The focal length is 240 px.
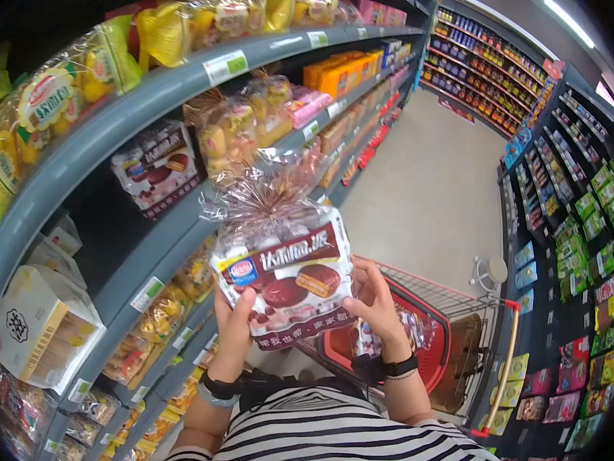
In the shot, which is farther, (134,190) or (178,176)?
(178,176)

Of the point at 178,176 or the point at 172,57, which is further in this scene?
the point at 178,176

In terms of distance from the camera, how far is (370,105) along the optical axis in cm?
116.2

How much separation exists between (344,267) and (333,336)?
1.747 feet

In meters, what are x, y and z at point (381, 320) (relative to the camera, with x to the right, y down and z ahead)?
(0.107, 0.127, 0.308)

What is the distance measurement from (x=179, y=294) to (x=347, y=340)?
51.1 centimetres

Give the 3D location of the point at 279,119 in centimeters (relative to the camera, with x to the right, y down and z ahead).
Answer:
(-6.8, -28.0, 54.9)

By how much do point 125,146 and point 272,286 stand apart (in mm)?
353

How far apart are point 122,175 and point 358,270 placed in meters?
0.437

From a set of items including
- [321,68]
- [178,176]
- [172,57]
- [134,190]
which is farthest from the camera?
[321,68]

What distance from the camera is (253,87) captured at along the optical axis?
459 mm

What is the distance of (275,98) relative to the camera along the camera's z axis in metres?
0.488

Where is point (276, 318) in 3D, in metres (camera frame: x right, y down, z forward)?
(-0.038, 0.114, 0.287)

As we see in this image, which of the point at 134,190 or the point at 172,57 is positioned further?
the point at 134,190

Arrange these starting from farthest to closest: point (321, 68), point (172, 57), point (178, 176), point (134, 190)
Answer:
point (321, 68) → point (178, 176) → point (134, 190) → point (172, 57)

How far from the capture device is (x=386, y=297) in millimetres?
328

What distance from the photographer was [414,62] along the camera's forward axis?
1665 mm

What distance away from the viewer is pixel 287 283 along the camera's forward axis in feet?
0.910

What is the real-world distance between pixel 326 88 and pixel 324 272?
2.121 ft

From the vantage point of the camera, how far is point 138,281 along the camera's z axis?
0.362m

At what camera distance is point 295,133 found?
0.617m

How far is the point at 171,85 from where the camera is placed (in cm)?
23.2

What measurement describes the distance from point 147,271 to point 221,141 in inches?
11.51
